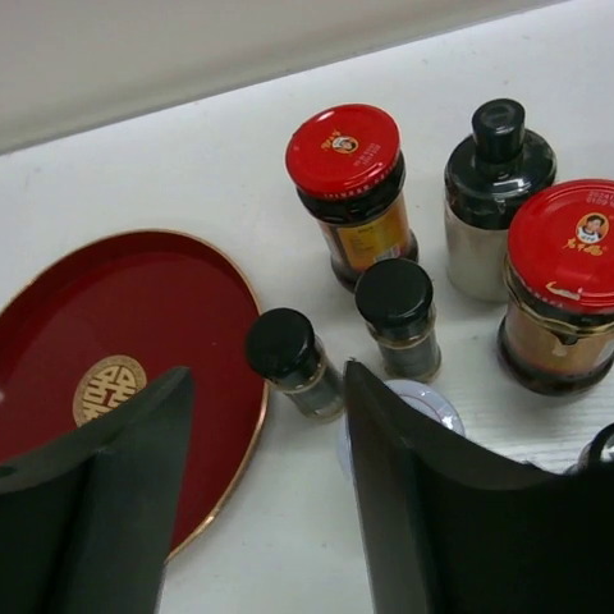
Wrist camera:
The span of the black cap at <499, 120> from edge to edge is 0.023 metres.
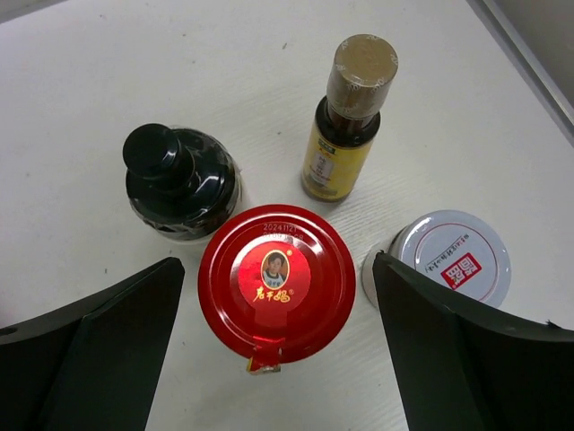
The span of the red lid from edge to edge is 0.065 metres.
